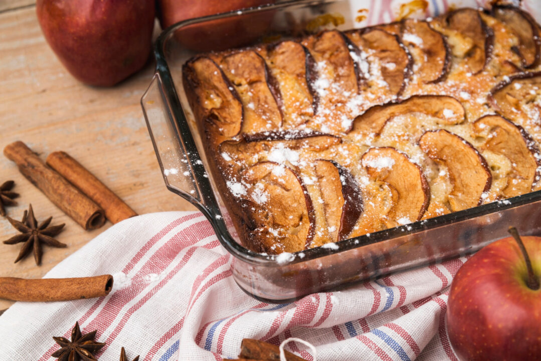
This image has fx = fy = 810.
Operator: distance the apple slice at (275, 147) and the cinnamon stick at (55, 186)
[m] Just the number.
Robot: 0.130
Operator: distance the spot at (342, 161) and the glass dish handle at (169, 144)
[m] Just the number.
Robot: 0.097
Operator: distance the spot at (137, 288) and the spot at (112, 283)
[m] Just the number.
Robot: 0.015
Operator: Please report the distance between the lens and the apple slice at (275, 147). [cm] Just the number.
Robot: 45.7
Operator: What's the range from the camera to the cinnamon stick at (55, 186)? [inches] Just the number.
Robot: 18.4
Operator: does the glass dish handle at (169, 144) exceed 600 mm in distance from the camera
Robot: Nope.
